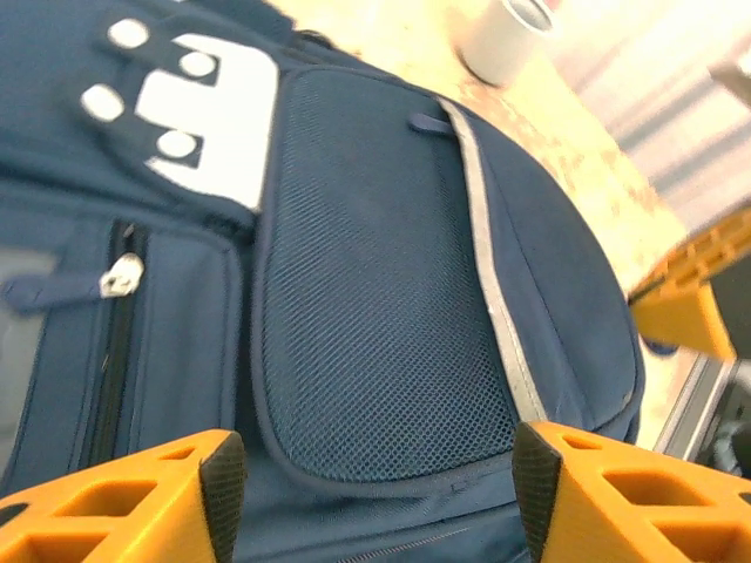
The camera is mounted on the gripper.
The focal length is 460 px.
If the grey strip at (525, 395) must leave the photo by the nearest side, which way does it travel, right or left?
Right.
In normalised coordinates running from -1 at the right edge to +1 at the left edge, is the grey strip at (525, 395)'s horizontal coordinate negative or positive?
Negative.
